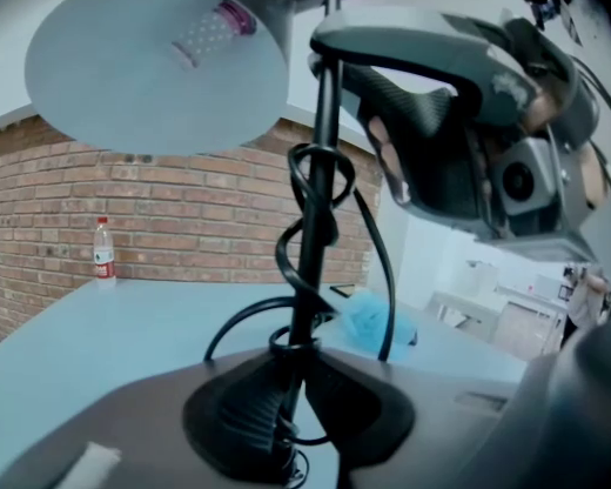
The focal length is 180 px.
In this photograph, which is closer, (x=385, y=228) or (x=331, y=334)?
(x=331, y=334)

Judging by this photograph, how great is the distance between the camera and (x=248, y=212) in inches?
25.51

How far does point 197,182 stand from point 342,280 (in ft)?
2.530

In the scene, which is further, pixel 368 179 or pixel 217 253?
pixel 368 179

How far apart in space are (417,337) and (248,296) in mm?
537

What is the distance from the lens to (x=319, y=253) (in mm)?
96

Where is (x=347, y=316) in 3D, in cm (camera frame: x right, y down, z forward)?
(10.8, 18.1, 42.3)

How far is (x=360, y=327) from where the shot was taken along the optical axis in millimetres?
391

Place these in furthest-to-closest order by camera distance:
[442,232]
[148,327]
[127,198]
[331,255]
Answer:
[442,232] > [331,255] > [127,198] > [148,327]

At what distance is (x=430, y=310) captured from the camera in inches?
39.67

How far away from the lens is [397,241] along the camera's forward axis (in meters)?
0.821

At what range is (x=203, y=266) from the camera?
59.4cm

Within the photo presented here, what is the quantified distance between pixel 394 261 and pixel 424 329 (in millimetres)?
401

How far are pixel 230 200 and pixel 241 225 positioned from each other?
100 millimetres

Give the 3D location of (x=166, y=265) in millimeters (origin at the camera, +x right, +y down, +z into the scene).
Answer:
(-506, 66, 531)

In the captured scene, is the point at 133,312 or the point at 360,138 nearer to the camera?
the point at 133,312

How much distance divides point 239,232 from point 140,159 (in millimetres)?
460

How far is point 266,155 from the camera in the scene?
650mm

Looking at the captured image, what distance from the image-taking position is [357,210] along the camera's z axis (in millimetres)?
873

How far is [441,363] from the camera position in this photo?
0.312m

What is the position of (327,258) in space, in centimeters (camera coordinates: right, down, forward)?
(10.2, 6.2, 82.5)

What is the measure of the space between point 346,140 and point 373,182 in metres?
0.271

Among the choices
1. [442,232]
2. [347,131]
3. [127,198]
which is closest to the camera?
[127,198]
